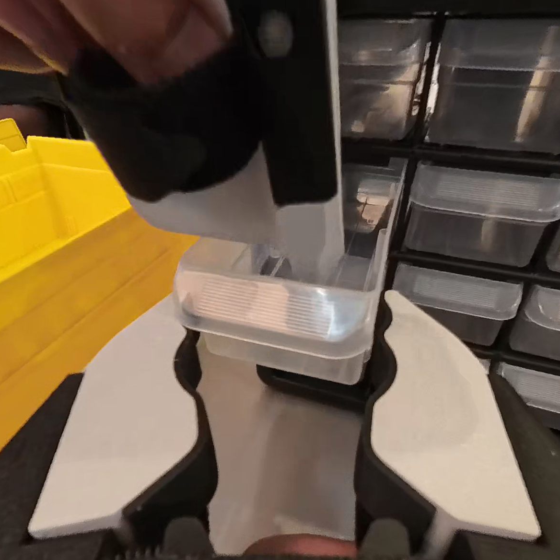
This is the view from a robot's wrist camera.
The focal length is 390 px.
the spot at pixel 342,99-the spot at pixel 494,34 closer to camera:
the spot at pixel 494,34
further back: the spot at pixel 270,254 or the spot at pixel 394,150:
the spot at pixel 394,150
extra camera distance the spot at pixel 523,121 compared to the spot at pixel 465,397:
0.065m
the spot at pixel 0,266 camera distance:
0.389m
